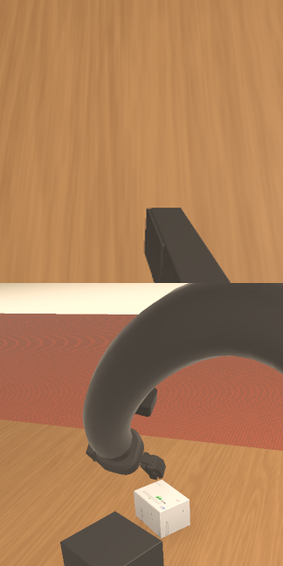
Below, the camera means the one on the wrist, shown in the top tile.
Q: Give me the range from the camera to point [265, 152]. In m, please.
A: 0.159 m
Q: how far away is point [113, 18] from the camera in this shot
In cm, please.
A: 18.9 cm
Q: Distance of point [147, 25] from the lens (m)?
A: 0.187 m
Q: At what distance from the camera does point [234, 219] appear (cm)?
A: 14.9 cm
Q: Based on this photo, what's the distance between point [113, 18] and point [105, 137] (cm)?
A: 6.1 cm
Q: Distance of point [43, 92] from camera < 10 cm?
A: no
